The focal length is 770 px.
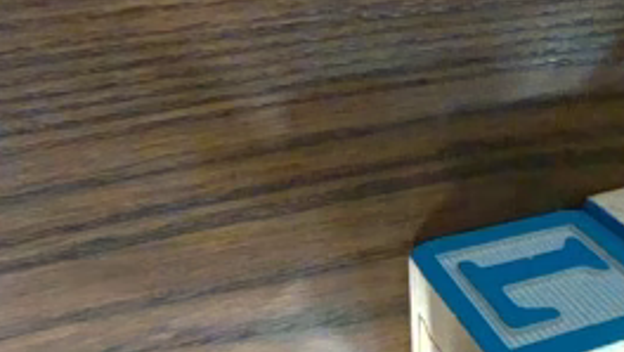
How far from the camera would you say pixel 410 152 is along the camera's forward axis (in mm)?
105

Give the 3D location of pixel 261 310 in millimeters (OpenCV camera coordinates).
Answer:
(-7, 19, 109)

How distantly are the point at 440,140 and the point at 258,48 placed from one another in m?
0.028

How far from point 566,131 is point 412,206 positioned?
0.026 m

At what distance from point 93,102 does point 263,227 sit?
0.026 meters

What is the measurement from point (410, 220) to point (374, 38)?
0.027 metres

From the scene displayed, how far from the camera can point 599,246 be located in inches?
4.11

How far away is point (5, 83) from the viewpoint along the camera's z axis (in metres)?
0.090

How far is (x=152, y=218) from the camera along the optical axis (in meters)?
0.100

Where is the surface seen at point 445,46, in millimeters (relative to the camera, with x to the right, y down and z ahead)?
(18, -17, 100)

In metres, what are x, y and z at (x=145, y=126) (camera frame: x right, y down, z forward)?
(-0.019, -0.006, 0.095)

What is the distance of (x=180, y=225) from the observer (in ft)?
0.331

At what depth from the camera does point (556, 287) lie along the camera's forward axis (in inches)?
3.82

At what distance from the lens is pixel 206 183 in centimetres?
10.0

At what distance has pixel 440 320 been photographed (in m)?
0.101

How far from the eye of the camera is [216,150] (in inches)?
3.87

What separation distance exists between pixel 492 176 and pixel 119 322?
0.178ft
